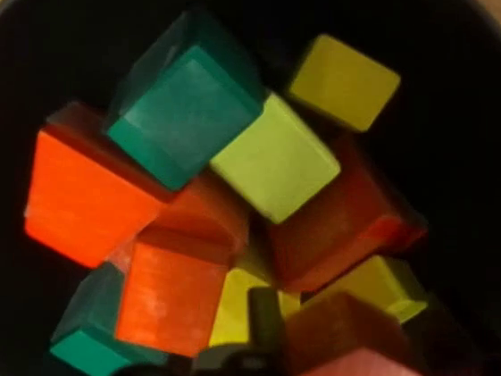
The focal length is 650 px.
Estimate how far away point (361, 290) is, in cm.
20.9
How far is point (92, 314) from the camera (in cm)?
20.7
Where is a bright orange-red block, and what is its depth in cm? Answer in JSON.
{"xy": [87, 198], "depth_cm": 18.6}
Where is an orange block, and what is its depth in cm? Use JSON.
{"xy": [171, 305], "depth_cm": 19.2}
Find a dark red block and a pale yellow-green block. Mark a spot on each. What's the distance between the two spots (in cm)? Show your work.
Dark red block: pixel (337, 220), depth ≈ 20.1 cm
Pale yellow-green block: pixel (279, 162), depth ≈ 19.8 cm
Offset across the image ≈ 2.5 cm
Depth offset = 20.1 − 19.8 = 0.3 cm
Distance = √(offset across the image² + depth offset²) = √(2.5² + 0.3²) = 2.5 cm
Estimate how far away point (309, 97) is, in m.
0.200
